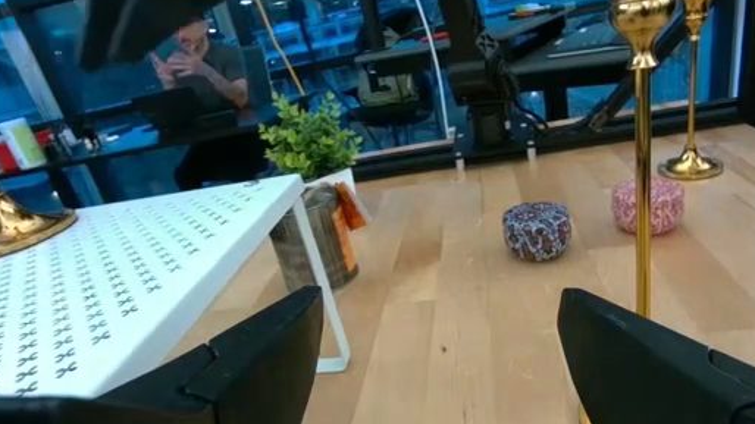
which way to nudge the arm for the gold candle stick holder at (644, 9), left or right
=> right
If we only count the gripper's forward direction, how far is the gold candle stick holder at (644, 9) from the fingertips?
=> 11.2 cm
Is moving up or moving down in the wrist cam view what aims the gripper at the gold candle stick holder at (644, 9)?
=> up
